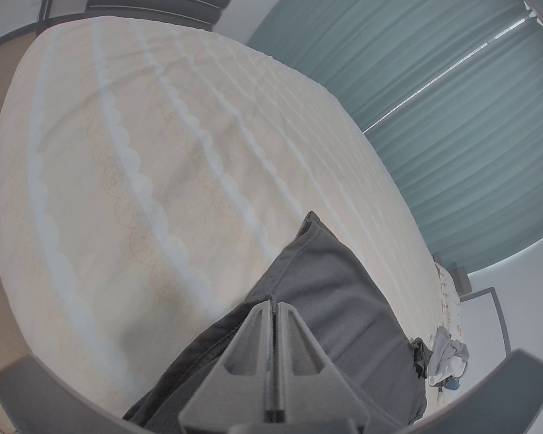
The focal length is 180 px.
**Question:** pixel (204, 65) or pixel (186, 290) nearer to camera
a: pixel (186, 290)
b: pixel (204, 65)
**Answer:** a

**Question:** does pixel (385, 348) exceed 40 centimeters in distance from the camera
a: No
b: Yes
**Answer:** a

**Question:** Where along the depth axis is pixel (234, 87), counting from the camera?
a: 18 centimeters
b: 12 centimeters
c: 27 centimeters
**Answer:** c

